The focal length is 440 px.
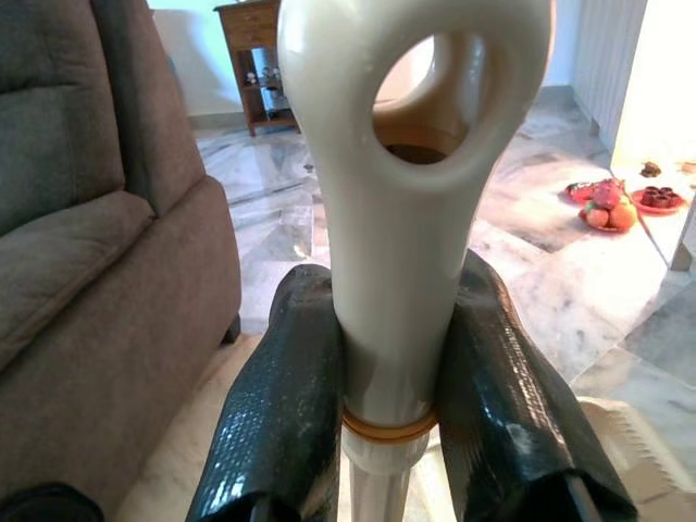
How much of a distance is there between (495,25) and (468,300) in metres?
0.047

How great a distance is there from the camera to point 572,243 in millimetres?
1363

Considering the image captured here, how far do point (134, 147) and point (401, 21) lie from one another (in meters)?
0.854

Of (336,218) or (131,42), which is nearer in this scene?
(336,218)

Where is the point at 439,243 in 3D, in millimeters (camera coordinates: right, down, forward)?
(13, -2, 64)

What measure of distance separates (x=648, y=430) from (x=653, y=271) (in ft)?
3.103

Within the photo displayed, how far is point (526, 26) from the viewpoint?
0.247 ft

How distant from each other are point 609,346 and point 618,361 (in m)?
0.049

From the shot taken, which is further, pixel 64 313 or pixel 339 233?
pixel 64 313

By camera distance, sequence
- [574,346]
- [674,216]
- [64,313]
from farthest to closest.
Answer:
1. [674,216]
2. [574,346]
3. [64,313]

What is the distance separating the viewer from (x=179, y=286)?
0.849m

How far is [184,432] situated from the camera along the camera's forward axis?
96.9 cm

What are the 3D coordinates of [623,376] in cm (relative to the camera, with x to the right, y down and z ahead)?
(58.0, 25.0, 94.4)

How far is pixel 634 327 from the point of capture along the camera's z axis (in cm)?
105.3

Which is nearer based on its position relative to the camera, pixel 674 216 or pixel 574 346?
pixel 574 346

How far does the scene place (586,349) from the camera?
101.9 centimetres

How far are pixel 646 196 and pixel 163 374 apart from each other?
1488 millimetres

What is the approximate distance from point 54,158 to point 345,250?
2.840 feet

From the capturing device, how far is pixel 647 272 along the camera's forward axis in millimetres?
1206

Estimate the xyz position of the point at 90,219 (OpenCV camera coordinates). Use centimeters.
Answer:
(-44.1, -6.8, 74.7)

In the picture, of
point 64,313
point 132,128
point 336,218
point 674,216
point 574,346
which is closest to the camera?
point 336,218

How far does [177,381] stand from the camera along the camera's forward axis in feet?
2.849

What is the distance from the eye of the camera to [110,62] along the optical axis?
2.546 ft
